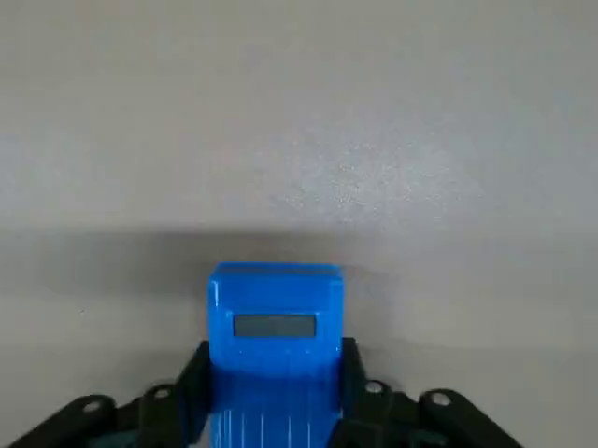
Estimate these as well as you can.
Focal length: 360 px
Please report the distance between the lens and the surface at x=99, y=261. 16.4 centimeters
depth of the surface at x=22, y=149 16.3 centimeters
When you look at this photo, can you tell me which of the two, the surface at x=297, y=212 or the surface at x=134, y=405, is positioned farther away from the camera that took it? the surface at x=297, y=212
